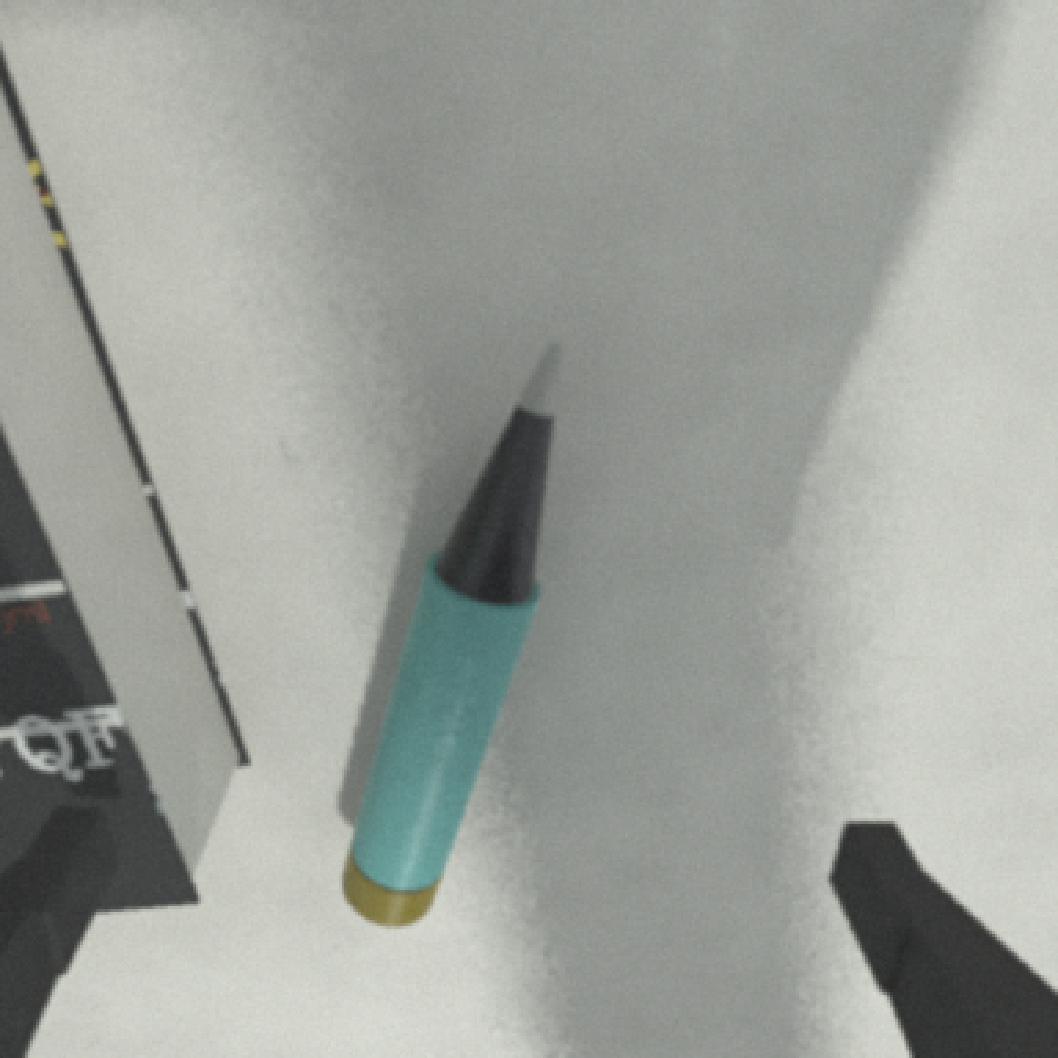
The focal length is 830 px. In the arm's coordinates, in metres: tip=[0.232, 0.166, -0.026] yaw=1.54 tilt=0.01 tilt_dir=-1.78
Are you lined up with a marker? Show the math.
Marker: at (455, 670)
Going straight down, the gripper lands at: (473, 737)
Offset right in the picture ≈ -0.003 m
Offset up in the picture ≈ 0.014 m
Picture right, in the arm's axes = (cos(yaw), sin(yaw)) = (cos(1.54), sin(1.54)) = (0.031, 1.000)
Picture up, in the arm's axes = (-sin(yaw), cos(yaw)) = (-1.000, 0.031)
Move = offset right × picture right + offset up × picture up = -0.003 × (0.031, 1.000) + 0.014 × (-1.000, 0.031) = (-0.014, -0.003) m
Goal = tip + move = (0.232, 0.166) + (-0.014, -0.003) = (0.218, 0.163) m
Length of the move = √((-0.014)² + (-0.003)²) = 0.014 m
Lined up (within 0.02 m)? 0.014 < 0.02, so yes
